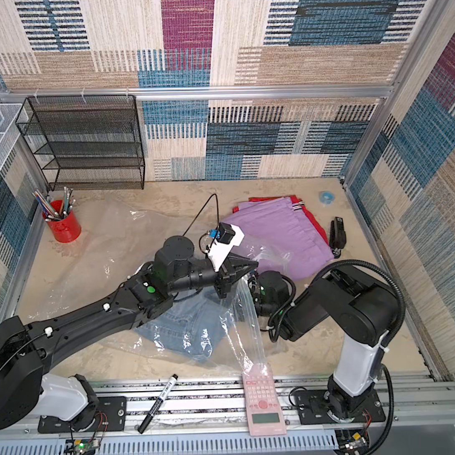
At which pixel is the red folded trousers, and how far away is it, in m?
(295, 201), 1.112 m
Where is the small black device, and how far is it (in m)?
(337, 241), 1.001 m
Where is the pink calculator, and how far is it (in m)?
(265, 413), 0.738 m
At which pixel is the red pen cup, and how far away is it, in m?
(65, 228), 1.015 m
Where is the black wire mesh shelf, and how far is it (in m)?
(84, 142), 1.118 m
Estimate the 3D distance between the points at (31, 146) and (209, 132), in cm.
62.7
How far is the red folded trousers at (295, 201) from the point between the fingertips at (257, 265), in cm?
51.7
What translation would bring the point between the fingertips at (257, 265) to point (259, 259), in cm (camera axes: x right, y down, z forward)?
0.4, -1.3, -0.1
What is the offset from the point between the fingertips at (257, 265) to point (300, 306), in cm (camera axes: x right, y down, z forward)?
8.8, 8.4, -1.2
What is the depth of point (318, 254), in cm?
93.8
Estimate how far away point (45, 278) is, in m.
0.983
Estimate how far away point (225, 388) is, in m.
0.805
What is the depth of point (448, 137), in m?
0.786
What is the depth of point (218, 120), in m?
1.069
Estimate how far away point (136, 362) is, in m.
0.825
